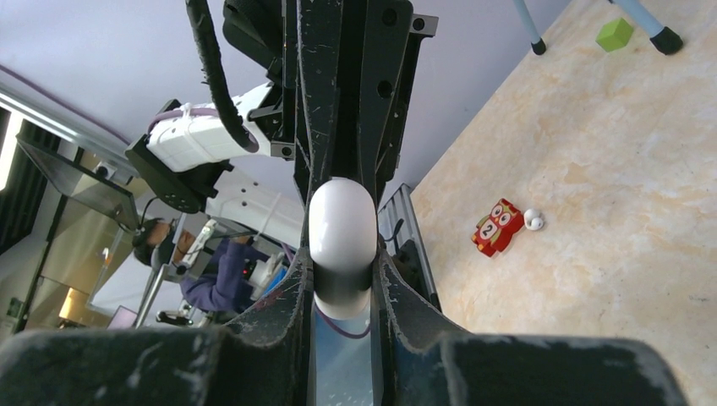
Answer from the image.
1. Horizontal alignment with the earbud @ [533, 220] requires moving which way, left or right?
right
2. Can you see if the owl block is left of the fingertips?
no
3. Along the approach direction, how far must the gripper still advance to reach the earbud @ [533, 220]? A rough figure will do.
about 7 inches
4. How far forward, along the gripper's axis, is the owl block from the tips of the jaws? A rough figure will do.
about 8 inches
